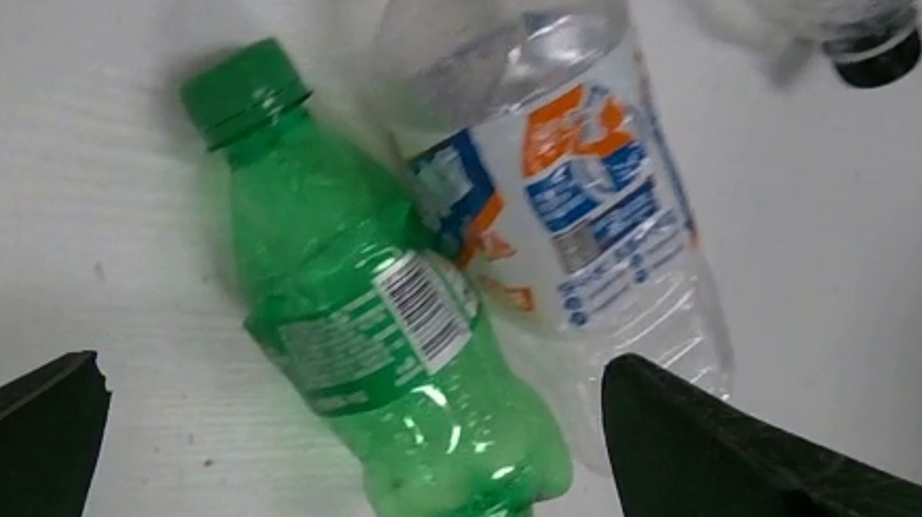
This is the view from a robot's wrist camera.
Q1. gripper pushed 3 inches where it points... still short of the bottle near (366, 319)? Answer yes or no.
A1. no

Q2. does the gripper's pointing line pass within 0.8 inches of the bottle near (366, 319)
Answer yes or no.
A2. no

